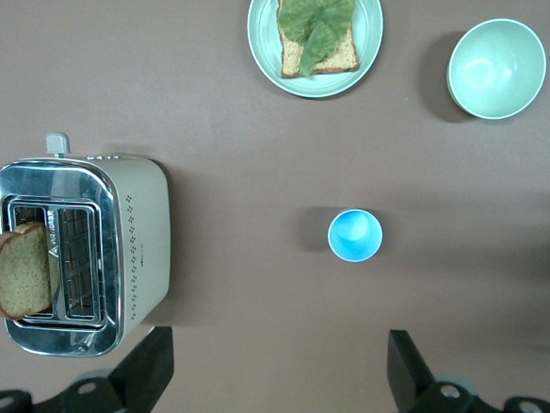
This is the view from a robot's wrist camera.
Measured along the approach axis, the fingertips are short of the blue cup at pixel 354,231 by 43.3 centimeters.
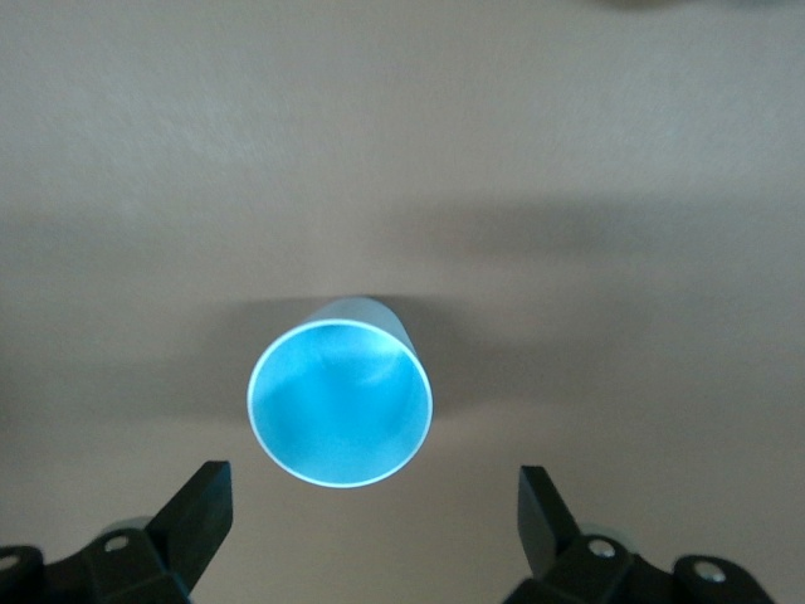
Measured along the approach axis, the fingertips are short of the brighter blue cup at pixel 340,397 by 11.2 centimeters.
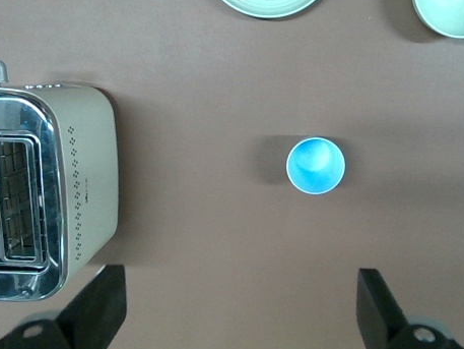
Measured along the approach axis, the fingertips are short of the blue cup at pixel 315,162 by 43.5 centimeters.
